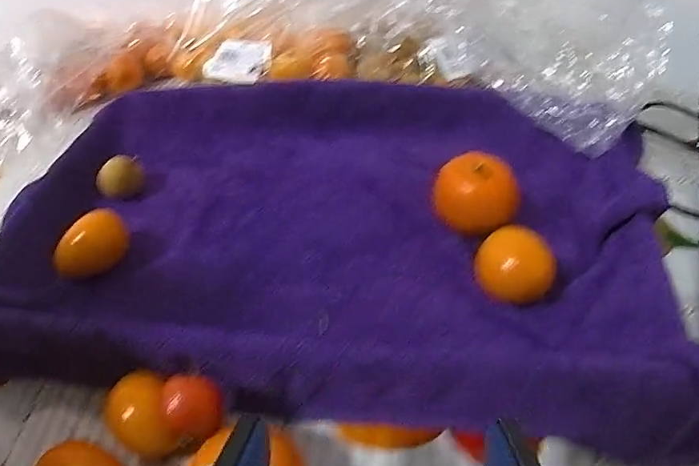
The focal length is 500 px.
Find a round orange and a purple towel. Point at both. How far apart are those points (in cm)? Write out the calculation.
Round orange: pixel (476, 190), depth ≈ 22.3 cm
Purple towel: pixel (289, 266), depth ≈ 23.3 cm
Gap across the image ≈ 9.5 cm
Depth gap = 23.3 - 22.3 = 1.0 cm
Distance = sqrt(gap across the image^2 + depth gap^2) = sqrt(9.5^2 + 1.0^2) = 9.6 cm
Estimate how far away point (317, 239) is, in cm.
24.5
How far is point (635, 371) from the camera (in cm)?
15.5
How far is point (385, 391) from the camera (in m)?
0.170
